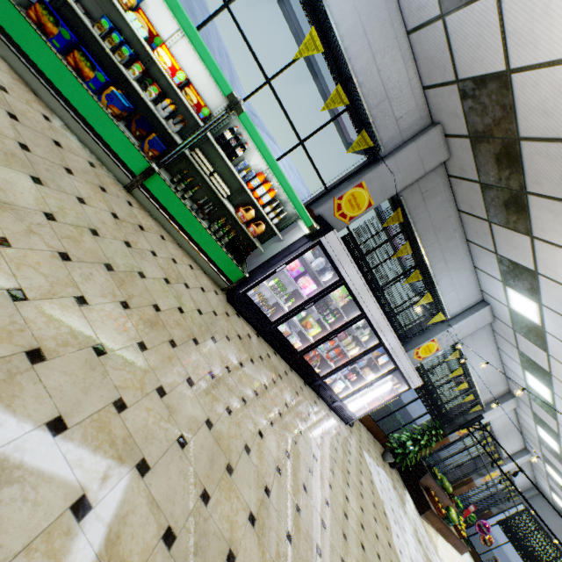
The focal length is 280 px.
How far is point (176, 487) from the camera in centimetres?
202

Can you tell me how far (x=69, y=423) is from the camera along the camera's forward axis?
1651 mm

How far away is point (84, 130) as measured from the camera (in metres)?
3.62

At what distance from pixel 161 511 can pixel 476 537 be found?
2180 centimetres

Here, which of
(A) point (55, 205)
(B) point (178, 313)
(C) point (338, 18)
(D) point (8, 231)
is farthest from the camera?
(C) point (338, 18)

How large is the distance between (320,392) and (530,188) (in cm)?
558

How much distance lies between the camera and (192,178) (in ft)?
14.5

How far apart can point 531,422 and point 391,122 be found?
11818 mm

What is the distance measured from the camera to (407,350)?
798cm

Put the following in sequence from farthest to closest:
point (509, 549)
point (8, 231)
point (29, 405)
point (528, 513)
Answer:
1. point (509, 549)
2. point (528, 513)
3. point (8, 231)
4. point (29, 405)

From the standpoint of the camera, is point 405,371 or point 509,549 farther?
point 509,549

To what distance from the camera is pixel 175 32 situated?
13.0ft

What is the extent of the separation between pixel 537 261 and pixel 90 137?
24.2ft

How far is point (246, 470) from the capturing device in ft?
9.24

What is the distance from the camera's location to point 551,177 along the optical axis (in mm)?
3842

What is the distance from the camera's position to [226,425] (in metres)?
2.95

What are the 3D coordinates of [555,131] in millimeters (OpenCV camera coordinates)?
(3347, -1826, 3428)

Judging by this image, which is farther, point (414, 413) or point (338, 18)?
point (414, 413)

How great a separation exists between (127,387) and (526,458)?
58.5 ft

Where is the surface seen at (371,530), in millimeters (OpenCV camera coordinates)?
(1551, 4265, 4797)

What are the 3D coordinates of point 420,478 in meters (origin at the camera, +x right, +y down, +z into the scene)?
(4.89, 6.92, 9.87)

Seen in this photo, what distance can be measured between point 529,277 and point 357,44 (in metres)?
5.32

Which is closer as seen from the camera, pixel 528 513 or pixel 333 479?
pixel 333 479
